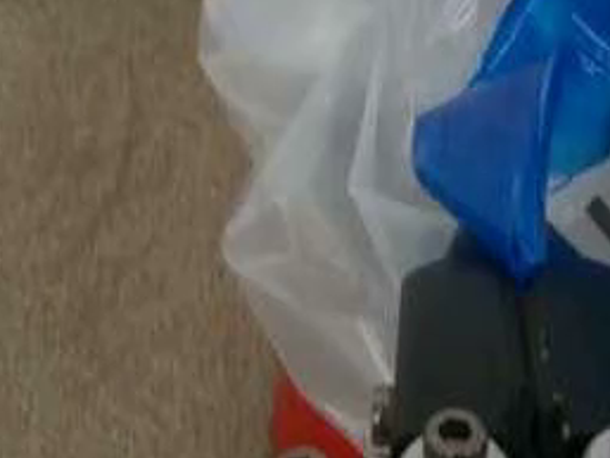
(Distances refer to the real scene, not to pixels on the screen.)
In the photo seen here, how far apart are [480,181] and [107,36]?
0.449 metres

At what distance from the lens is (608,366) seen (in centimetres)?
9.7

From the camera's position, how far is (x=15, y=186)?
1.558 feet

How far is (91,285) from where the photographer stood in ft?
1.495

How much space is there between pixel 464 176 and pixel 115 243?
372mm

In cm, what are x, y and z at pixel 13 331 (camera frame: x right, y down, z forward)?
(-15.1, 4.1, 43.7)

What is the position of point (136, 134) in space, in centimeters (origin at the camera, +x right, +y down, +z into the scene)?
(-10.2, -4.4, 50.5)

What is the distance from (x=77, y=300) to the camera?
1.478 feet

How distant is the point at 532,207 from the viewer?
0.373ft

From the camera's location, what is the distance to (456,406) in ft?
0.314

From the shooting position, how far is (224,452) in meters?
0.425

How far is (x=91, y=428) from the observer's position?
1.378ft

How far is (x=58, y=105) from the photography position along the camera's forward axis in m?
0.504

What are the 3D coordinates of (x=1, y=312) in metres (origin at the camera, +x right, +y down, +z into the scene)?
(-0.158, 0.034, 0.441)
